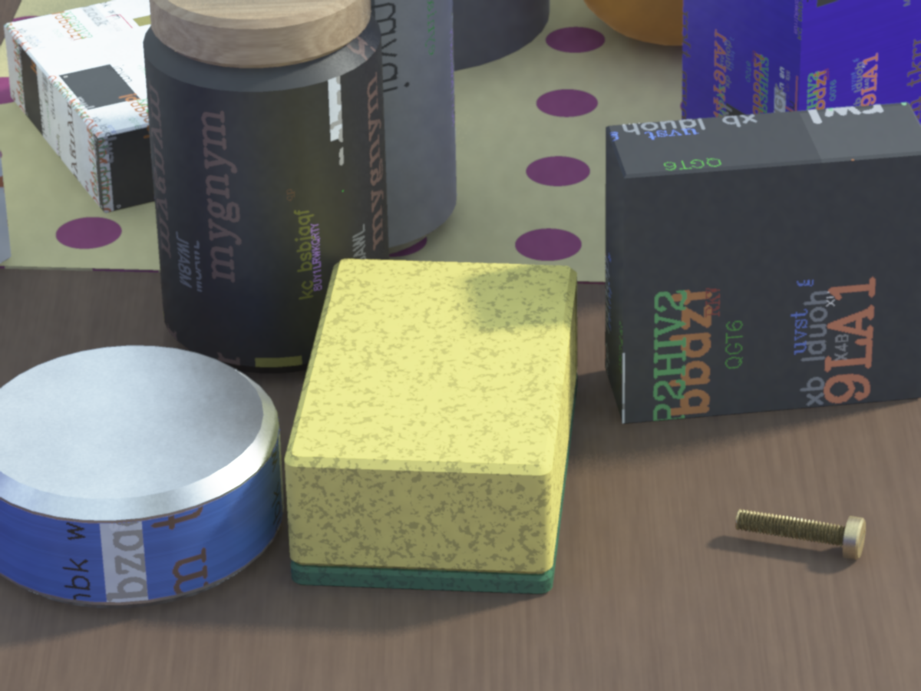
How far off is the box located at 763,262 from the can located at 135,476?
about 189 millimetres
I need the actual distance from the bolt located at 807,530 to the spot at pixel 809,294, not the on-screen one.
about 78 millimetres
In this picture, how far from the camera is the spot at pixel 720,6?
about 1024 millimetres
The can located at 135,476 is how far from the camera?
about 882 millimetres
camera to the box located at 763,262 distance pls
about 941 millimetres
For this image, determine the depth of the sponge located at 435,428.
about 889 millimetres
